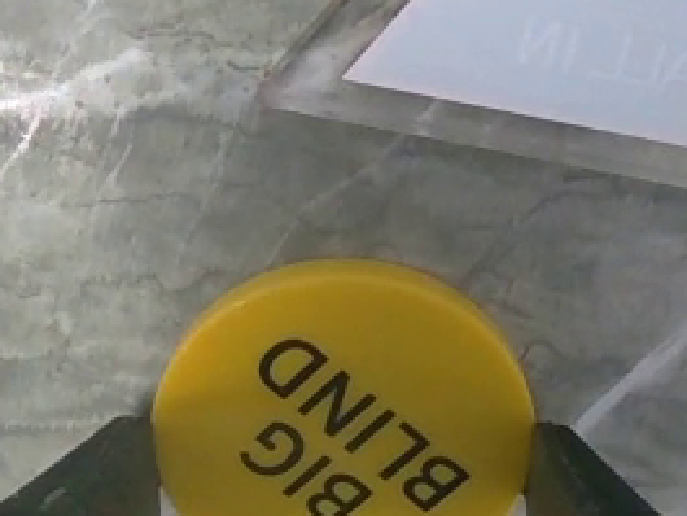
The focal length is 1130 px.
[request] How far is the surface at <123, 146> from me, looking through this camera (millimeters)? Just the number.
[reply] 135
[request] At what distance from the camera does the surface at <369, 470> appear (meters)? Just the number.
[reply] 0.146
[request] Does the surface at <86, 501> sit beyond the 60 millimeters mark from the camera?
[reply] yes
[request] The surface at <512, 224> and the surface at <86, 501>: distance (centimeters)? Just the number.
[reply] 6.1
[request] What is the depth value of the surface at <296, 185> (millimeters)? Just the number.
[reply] 137
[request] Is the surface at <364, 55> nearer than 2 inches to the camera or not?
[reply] no
